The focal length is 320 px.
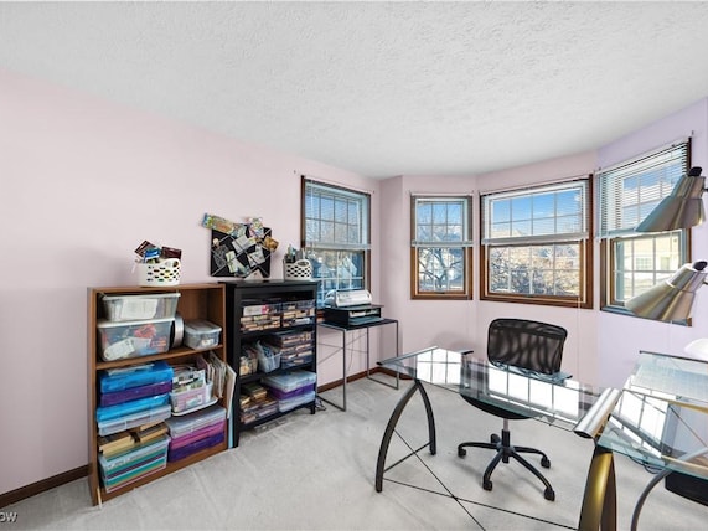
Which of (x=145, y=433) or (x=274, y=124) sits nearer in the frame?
(x=145, y=433)

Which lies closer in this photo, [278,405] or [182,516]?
[182,516]

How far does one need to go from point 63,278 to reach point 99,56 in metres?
1.27

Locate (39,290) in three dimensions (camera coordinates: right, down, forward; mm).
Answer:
(-1837, 148, 1831)

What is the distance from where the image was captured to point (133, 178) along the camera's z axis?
2.18m

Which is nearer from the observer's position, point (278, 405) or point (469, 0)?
point (469, 0)

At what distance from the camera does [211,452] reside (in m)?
2.24

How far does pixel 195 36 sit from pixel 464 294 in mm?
3460

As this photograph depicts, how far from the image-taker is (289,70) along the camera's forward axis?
5.83ft

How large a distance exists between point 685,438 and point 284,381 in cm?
235

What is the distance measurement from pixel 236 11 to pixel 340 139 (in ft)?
4.75

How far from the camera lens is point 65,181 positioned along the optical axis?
1.92 m

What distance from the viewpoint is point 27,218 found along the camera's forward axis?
180 cm

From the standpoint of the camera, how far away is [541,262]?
3.48 metres

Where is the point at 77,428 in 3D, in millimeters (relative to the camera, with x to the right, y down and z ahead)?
(-1743, 1026, 1986)

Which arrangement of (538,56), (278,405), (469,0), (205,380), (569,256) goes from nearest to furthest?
(469,0), (538,56), (205,380), (278,405), (569,256)

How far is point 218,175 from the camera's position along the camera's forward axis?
2619mm

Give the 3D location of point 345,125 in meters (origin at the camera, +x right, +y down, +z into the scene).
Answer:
(-0.07, -1.07, 2.49)

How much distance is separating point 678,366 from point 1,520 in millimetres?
3950

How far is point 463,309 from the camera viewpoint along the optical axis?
12.7 feet

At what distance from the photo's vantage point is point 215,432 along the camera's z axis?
2248 mm

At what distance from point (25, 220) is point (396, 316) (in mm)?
3272

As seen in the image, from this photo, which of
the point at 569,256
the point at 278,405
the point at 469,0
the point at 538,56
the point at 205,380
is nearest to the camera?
the point at 469,0
